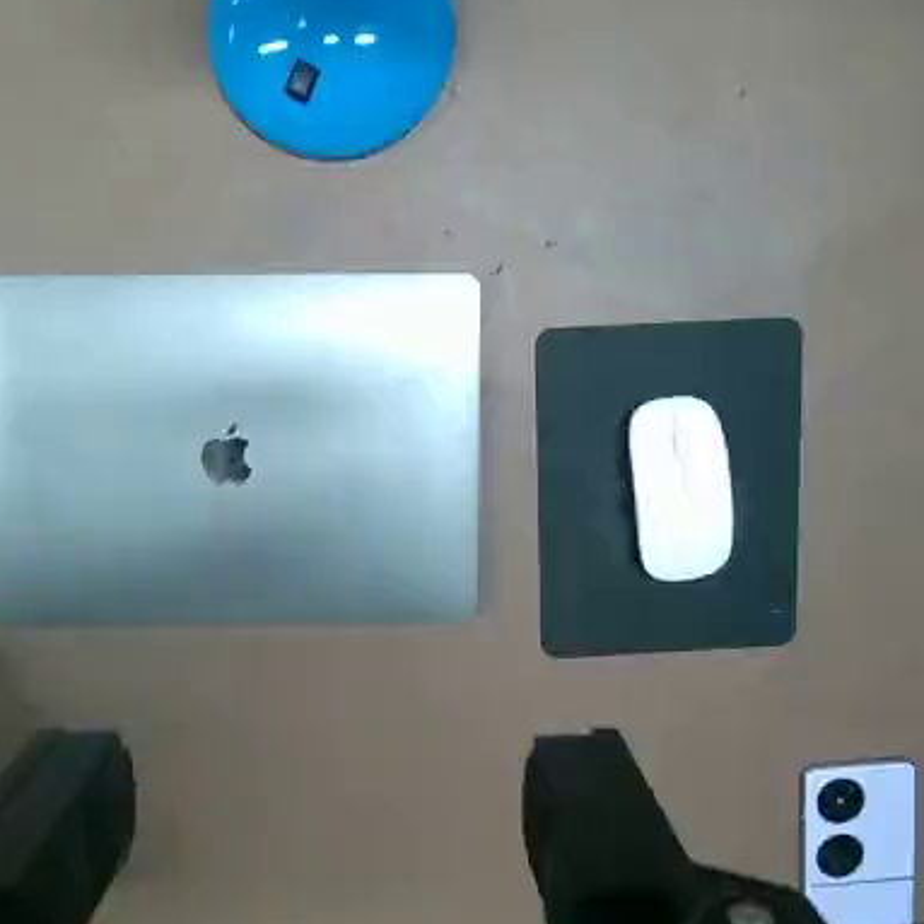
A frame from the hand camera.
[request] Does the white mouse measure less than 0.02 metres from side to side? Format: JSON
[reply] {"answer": false}
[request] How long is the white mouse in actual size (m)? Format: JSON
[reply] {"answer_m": 0.112}
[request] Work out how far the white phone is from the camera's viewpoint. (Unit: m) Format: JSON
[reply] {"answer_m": 0.613}
